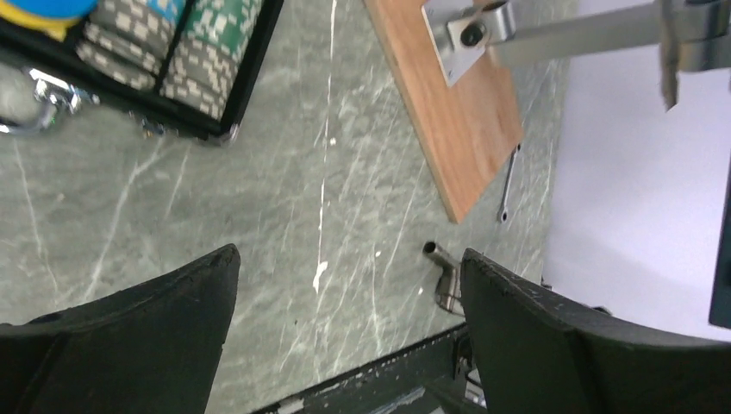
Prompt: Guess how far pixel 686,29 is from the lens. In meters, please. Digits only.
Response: 0.312

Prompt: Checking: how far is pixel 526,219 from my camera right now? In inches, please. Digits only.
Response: 27.5

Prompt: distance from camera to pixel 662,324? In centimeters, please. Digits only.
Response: 68.2

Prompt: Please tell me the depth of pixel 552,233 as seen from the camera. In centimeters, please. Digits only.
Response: 82.6

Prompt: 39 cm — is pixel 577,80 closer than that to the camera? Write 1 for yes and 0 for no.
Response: 0

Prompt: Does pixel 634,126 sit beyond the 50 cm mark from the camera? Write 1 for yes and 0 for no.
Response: 1

